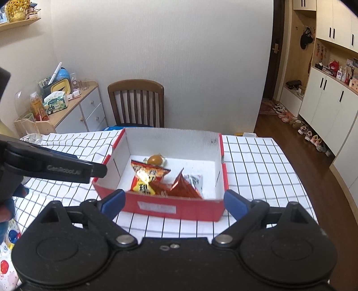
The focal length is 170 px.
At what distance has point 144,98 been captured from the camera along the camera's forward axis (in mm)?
1143

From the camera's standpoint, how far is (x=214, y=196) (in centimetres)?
40.6

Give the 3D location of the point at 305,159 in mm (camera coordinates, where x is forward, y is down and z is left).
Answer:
(1524, 76, -1527)

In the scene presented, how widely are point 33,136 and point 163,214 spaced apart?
2.359ft

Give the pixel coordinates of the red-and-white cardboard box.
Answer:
[176,207]

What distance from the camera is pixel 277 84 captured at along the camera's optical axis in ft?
7.930

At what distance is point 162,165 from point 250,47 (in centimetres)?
101.6

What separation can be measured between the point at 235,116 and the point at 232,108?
0.261 feet

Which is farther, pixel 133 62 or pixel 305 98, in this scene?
pixel 305 98

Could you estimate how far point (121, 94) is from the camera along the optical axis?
3.733 feet

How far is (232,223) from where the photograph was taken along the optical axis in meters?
0.347

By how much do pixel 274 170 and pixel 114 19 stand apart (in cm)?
120.7

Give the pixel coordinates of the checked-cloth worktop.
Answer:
(257, 161)

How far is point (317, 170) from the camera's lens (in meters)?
1.367

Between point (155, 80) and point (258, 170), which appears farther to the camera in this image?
point (155, 80)

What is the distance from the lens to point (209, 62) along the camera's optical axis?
39.04 inches

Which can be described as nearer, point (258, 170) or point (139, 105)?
point (258, 170)

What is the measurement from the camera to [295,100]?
2003mm

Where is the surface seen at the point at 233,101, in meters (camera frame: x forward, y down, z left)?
(1.178, -0.393, -0.443)
